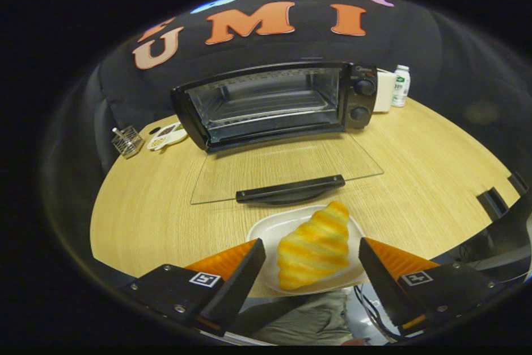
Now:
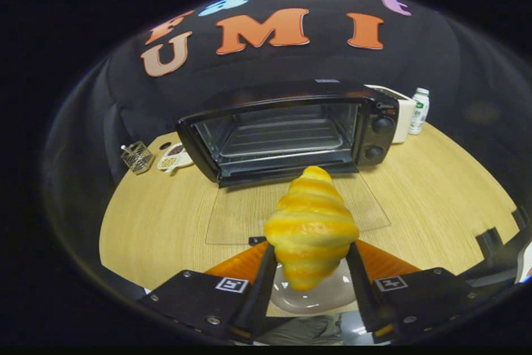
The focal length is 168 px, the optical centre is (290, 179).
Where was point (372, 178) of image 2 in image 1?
[361, 139]
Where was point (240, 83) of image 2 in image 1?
[227, 70]
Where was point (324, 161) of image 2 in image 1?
[310, 123]
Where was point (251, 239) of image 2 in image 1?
[238, 193]
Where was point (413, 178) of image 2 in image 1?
[402, 143]
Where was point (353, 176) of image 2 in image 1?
[341, 136]
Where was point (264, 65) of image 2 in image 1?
[251, 52]
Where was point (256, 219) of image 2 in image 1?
[244, 180]
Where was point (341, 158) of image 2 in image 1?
[328, 120]
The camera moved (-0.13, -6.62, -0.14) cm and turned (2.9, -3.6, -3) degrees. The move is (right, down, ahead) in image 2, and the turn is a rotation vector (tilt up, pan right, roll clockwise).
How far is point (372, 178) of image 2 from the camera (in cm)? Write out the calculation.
Same point in image 1: (361, 139)
Lens distortion: too large to triangulate
Depth by eye ≈ 36.5 cm
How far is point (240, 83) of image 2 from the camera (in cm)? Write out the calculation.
Same point in image 1: (227, 70)
Lens distortion: too large to triangulate
Depth by eye ≈ 72.7 cm
